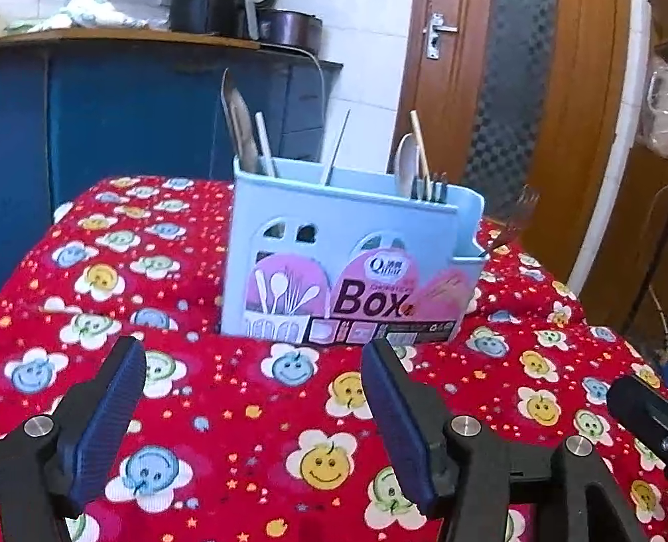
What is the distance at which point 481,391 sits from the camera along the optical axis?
0.263 meters

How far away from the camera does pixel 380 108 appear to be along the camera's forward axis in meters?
1.537

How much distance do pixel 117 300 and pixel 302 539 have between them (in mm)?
219

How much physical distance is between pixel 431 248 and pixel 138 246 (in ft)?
0.835

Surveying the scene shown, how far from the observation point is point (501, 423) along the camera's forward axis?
0.238 meters

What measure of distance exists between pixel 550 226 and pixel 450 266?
143.2 cm

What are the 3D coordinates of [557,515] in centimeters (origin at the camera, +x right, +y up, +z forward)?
(4.7, -4.8, 6.2)

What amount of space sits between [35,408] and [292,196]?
19.2 centimetres

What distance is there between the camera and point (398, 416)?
9.2 cm

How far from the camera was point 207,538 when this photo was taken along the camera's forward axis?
0.473 ft

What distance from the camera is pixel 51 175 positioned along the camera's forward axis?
554 mm

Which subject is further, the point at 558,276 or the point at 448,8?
the point at 558,276

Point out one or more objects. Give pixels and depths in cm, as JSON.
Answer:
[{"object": "knife", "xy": [238, 126], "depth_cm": 25.6}, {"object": "light blue utensil box", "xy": [349, 258], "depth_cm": 25.5}, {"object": "red flower-print tablecloth", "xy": [240, 447], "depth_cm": 19.3}]

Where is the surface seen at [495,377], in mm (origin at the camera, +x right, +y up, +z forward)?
(121, -78, 278)

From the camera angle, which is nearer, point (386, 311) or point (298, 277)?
point (298, 277)

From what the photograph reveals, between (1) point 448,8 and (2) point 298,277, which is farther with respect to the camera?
(1) point 448,8

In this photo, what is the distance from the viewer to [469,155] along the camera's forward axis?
147.2 cm

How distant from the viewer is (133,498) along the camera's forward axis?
14.9 centimetres
